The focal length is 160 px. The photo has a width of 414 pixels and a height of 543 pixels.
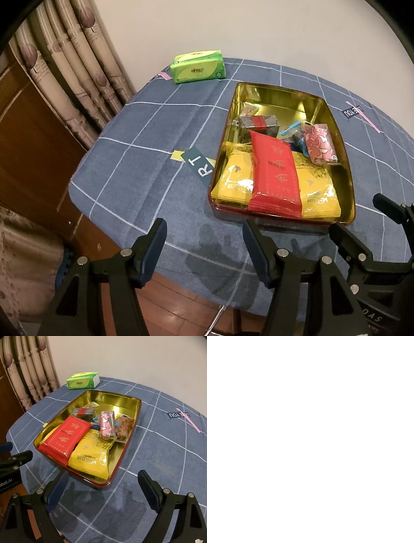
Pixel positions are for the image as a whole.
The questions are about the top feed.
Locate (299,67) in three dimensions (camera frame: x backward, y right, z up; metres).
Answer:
(-0.352, 0.306, 0.360)

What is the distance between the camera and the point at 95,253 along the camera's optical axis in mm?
691

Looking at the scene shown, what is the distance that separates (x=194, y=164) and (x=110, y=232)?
16.7 centimetres

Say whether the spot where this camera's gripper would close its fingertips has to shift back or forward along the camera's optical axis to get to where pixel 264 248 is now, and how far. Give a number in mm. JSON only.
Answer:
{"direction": "back", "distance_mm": 56}

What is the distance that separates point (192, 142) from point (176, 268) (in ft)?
0.621

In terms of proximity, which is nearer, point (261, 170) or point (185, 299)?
point (261, 170)

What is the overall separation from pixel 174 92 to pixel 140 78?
0.500 meters

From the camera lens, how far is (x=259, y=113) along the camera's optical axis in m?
0.271

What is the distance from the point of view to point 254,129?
21.2 cm

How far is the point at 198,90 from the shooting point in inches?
13.24

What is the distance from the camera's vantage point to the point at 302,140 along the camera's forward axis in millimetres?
187

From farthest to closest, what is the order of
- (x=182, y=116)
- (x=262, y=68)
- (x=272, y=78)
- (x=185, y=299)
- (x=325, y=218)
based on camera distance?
(x=185, y=299), (x=262, y=68), (x=272, y=78), (x=182, y=116), (x=325, y=218)

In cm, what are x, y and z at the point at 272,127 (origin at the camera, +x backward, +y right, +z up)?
(-21.0, 9.9, 7.3)

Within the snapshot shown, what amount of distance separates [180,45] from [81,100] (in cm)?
49.3

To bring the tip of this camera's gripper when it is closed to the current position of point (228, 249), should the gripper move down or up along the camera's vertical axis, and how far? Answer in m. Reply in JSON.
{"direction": "down", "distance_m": 0.049}

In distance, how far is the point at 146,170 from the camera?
245 mm

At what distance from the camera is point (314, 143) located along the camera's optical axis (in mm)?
162

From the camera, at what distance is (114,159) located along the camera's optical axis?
0.888ft

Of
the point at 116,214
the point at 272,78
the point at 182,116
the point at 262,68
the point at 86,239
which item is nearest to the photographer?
the point at 116,214

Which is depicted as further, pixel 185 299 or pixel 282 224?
pixel 185 299

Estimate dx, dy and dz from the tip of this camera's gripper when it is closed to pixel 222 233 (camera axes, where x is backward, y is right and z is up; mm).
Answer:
(-52, 22, -32)

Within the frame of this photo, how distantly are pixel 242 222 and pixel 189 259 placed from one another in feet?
0.258

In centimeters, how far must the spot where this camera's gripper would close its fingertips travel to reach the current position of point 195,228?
6.6

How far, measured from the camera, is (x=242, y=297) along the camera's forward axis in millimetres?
141

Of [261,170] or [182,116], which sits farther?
[182,116]

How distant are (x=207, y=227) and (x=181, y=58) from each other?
408 mm

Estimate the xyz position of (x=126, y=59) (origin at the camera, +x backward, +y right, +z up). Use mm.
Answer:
(-557, -390, 591)
